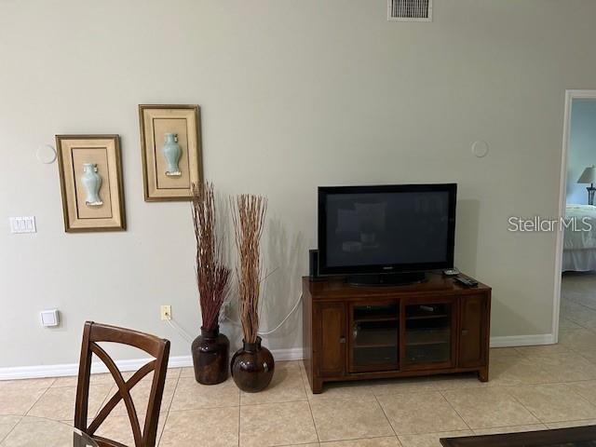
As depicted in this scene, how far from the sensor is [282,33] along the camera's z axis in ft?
9.39

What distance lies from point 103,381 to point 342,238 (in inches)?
75.5

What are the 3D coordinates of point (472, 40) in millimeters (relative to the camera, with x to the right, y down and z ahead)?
(1274, -1335, 3025)

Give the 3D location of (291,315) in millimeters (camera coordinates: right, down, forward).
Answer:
(-46, 692, 3127)

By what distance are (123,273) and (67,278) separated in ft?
1.25

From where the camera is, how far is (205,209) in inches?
113

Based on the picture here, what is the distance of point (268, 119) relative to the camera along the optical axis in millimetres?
2926

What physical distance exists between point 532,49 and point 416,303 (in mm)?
2092

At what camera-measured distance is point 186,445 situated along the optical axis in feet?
7.13

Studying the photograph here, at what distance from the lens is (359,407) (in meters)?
2.52

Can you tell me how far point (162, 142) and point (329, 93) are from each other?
1211 mm

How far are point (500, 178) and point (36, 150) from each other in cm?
333

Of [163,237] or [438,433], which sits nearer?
[438,433]

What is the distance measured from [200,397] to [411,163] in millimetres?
2173

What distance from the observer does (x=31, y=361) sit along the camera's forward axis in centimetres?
295

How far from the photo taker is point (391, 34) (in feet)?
9.68

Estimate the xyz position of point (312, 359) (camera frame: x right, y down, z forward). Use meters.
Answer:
(0.09, 0.87, 2.66)

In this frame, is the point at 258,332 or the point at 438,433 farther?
the point at 258,332

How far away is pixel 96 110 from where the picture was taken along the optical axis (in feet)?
9.18

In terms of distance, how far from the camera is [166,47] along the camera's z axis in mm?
2795

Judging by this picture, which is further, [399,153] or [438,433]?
[399,153]
